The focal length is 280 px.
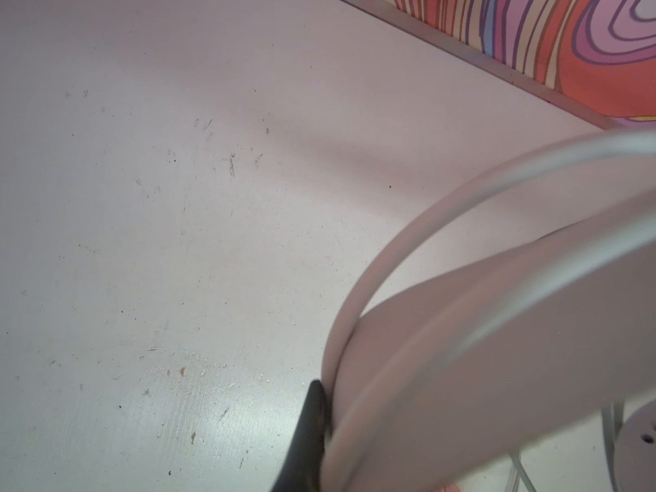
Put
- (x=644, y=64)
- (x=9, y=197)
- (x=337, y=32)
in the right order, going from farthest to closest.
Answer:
(x=644, y=64)
(x=337, y=32)
(x=9, y=197)

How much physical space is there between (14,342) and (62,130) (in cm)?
18.0

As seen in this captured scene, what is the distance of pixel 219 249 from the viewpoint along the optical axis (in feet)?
0.929

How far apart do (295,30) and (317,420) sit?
1.154 ft

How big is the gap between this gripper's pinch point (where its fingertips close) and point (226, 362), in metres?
0.227

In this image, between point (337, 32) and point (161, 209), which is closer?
point (161, 209)

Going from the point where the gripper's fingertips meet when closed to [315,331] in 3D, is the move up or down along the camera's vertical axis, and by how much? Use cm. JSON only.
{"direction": "down", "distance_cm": 3.9}

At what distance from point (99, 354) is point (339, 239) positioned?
254 millimetres

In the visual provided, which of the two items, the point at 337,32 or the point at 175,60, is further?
the point at 337,32

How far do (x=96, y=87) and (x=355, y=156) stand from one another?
0.259 meters

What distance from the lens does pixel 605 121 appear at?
1.448ft

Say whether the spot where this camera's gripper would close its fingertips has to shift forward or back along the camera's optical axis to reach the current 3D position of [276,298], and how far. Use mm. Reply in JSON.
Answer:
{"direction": "forward", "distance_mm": 204}

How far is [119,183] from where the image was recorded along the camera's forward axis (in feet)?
0.855

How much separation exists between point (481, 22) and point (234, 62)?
0.314 meters

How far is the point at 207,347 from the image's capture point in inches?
11.08

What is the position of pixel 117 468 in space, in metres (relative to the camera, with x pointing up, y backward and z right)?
(-0.196, -0.263, -0.198)

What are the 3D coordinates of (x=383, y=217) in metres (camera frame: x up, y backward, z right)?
(0.032, -0.330, 0.067)

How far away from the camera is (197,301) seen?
27.9 cm

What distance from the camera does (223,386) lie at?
28.6 cm

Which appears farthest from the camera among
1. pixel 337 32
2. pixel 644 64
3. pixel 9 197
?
pixel 644 64

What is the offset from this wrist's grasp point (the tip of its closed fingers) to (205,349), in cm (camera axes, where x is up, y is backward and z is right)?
(-4.8, -18.6, -12.4)

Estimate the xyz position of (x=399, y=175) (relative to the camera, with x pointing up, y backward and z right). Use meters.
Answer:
(0.080, -0.334, 0.087)

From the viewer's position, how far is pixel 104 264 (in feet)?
0.846

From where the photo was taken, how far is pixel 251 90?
290 mm

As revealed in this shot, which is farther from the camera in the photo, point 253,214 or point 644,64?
point 644,64

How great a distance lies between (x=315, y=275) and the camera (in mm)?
309

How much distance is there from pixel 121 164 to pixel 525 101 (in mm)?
503
